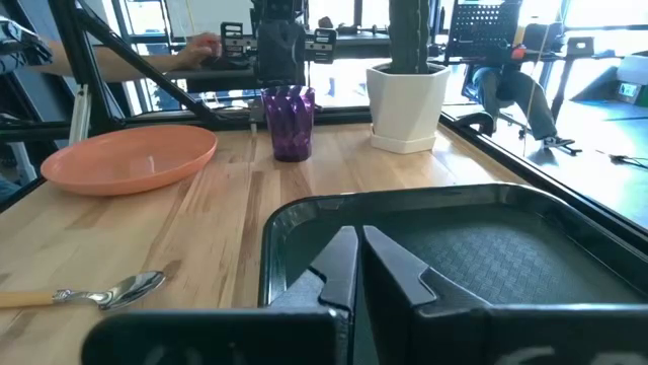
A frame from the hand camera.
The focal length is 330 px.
the spoon depth estimate = 290mm.
the cup grip opening = 73mm.
real length of the cup = 123mm.
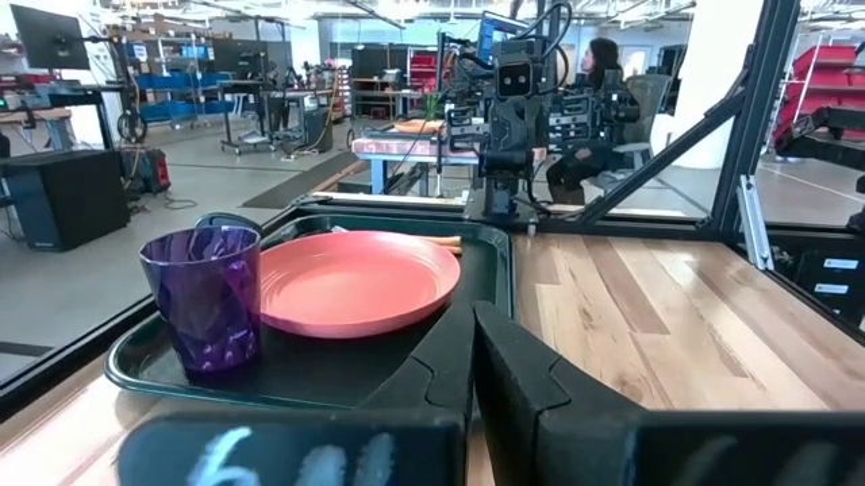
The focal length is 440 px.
the plate at (x=356, y=284) depth estimate = 540mm.
